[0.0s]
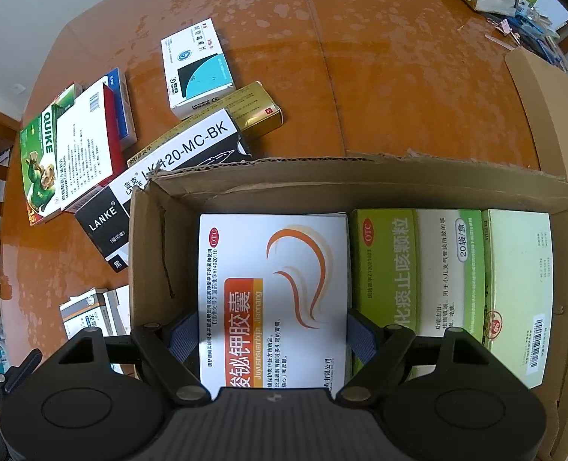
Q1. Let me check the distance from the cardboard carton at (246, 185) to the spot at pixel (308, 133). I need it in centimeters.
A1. Roughly 11.7 cm in a straight line.

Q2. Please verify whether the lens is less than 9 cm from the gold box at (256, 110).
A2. no

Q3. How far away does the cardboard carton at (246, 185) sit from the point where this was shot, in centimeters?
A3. Estimated at 13.8 cm.

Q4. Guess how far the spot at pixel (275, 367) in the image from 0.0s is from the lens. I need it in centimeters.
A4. The spot at pixel (275, 367) in the image from 0.0s sits about 12.6 cm away.

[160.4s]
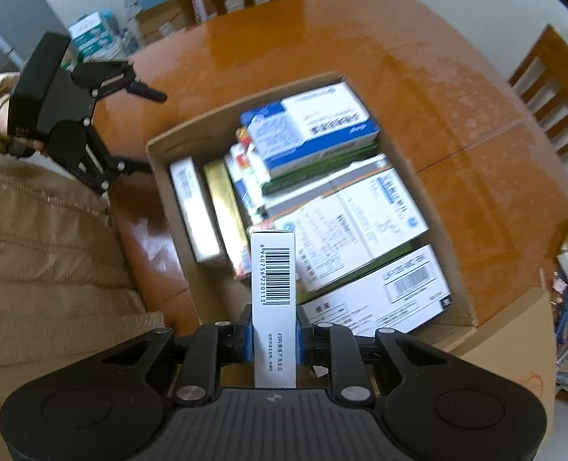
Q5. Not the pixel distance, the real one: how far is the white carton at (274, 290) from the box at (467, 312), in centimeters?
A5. I get 17.2 cm.

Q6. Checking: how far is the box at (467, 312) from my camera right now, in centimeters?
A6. 18.2 cm, roughly.

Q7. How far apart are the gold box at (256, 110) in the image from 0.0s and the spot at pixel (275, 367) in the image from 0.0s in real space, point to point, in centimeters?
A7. ~18.7 cm

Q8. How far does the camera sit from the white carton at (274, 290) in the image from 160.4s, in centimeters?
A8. Its depth is about 11.0 cm.

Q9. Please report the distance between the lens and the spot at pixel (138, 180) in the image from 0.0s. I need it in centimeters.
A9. I'd say 18.3 cm.

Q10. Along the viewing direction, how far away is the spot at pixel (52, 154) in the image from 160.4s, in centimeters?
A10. Close to 17.6 cm.

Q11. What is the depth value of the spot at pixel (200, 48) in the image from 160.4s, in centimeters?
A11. Around 36.1 cm.

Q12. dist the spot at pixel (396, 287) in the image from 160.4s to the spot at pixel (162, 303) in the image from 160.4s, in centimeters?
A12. Approximately 23.7 cm.

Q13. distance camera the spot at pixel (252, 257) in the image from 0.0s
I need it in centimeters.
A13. Roughly 13.3 cm.

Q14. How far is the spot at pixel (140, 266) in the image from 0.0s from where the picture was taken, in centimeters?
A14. About 11.9 cm.

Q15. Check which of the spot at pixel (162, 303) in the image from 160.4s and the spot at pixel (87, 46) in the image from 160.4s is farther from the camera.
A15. The spot at pixel (87, 46) in the image from 160.4s, I'd say.

